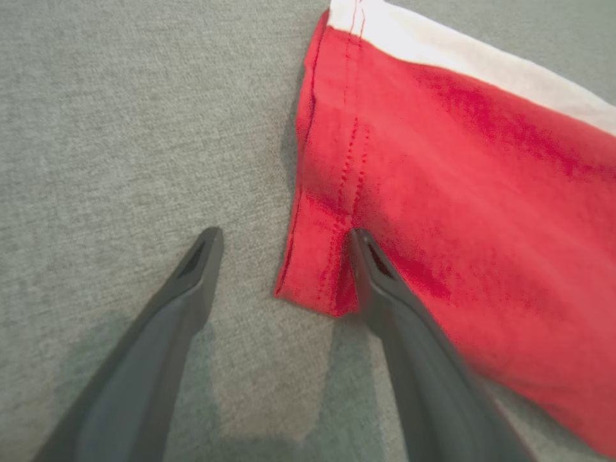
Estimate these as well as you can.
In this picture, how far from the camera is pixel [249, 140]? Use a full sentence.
Pixel [249, 140] has a depth from the camera of 111 millimetres.
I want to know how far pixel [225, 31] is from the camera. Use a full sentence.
From where the picture was taken, pixel [225, 31] is about 128 millimetres away.
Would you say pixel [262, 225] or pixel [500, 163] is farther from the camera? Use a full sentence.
Of pixel [262, 225] and pixel [500, 163], the one farther from the camera is pixel [500, 163].
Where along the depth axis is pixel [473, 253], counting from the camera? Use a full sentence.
From the lens, pixel [473, 253] is about 99 millimetres away.
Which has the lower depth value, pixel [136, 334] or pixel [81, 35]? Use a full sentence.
Between pixel [136, 334] and pixel [81, 35], the one more in the foreground is pixel [136, 334].
